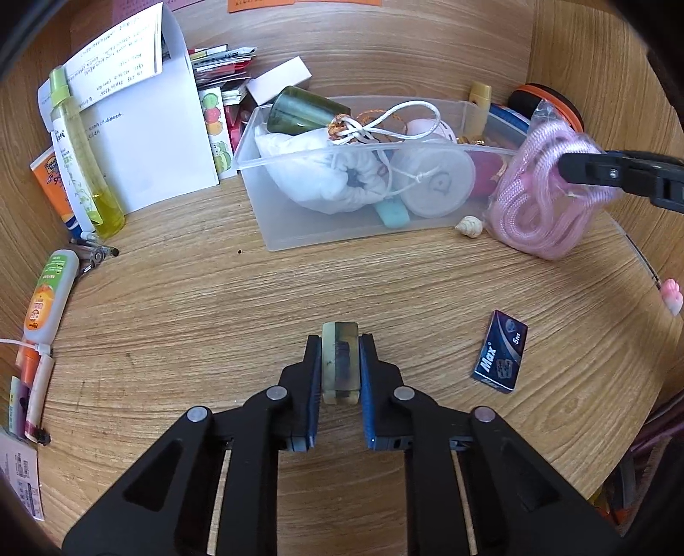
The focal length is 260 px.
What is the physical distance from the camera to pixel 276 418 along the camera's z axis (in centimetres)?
7.1

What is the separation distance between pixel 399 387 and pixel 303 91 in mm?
192

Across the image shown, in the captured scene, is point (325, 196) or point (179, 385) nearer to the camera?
point (179, 385)

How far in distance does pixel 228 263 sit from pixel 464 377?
6.69 inches

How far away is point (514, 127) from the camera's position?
190mm

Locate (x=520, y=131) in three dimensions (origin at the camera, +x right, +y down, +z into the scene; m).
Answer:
(0.177, -0.144, 0.186)

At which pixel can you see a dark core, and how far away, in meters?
(340, 364), 0.101 meters

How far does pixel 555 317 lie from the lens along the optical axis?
0.141m

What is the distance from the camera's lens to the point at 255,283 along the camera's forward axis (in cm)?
16.6

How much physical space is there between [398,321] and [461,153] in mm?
113

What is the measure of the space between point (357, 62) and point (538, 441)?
448 millimetres

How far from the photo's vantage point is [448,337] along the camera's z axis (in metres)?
0.138

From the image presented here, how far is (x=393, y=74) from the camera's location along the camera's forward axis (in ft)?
1.005

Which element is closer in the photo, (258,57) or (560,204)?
(560,204)

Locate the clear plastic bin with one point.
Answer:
(273, 205)

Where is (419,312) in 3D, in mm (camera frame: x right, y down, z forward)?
(46, 21, 151)

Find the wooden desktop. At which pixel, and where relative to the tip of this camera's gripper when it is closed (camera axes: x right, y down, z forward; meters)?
(213, 300), offset (-0.084, -0.019, 0.027)

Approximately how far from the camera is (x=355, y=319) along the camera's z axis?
0.149m

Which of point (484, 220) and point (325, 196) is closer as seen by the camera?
point (325, 196)

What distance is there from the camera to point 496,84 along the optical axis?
323 mm
